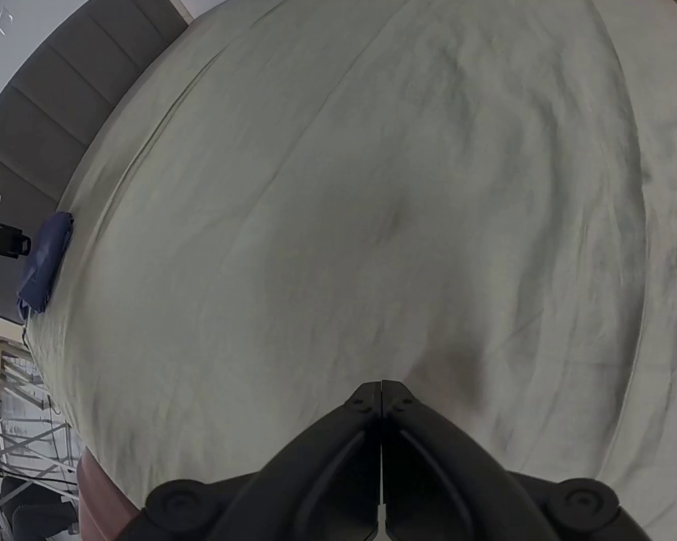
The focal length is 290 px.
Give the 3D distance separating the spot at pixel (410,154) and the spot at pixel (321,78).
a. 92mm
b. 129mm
b. 129mm
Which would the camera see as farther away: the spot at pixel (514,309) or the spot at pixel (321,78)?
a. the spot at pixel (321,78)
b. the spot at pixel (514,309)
a. the spot at pixel (321,78)
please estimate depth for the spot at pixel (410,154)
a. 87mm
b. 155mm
b. 155mm
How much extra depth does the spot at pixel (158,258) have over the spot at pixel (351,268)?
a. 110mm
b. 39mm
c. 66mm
c. 66mm
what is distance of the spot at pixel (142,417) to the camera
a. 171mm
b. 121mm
a. 171mm
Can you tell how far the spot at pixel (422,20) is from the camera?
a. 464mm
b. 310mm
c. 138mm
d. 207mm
d. 207mm
